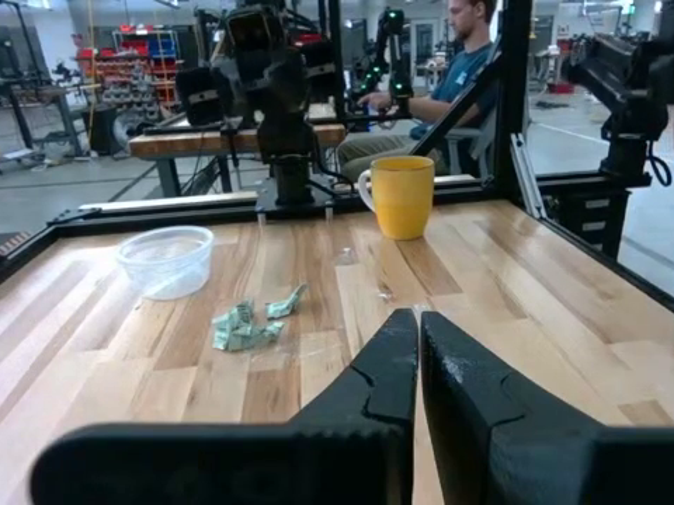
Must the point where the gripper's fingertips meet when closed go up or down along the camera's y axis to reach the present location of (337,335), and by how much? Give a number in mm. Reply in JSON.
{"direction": "down", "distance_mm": 58}

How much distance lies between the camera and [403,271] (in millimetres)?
541

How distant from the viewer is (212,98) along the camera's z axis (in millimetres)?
545

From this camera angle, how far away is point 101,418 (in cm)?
35.3

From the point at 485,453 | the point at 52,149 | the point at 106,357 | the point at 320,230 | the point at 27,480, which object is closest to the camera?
the point at 485,453

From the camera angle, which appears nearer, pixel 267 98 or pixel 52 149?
pixel 267 98

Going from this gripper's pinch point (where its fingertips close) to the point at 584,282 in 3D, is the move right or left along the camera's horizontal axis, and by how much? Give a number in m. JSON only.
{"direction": "right", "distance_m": 0.253}

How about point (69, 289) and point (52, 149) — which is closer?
point (69, 289)

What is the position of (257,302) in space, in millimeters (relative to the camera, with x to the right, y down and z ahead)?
(-84, 54, 501)

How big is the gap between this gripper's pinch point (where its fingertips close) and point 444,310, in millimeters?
357

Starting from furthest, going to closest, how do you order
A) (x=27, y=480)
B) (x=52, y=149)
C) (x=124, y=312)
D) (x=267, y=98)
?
(x=52, y=149) → (x=267, y=98) → (x=124, y=312) → (x=27, y=480)

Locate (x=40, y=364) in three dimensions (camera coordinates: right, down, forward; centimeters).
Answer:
(-26.2, 9.9, 42.7)

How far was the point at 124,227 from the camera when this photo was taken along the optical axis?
74.5 cm

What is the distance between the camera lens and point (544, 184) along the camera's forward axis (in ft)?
2.364

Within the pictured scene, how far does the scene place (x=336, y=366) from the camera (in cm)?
38.4

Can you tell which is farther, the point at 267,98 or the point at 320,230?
the point at 320,230

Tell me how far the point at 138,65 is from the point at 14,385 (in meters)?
4.497

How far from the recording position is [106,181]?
13.179 feet

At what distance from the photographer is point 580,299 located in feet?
1.457

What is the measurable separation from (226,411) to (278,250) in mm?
309

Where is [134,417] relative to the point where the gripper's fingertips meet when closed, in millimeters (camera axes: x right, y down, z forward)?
(-171, 103, 243)

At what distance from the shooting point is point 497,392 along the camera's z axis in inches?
2.59

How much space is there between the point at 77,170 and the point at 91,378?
184.51 inches

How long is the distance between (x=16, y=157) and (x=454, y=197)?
199.39 inches

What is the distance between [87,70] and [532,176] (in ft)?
15.563

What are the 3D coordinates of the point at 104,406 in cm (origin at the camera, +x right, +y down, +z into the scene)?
(-17.8, 11.9, 36.6)
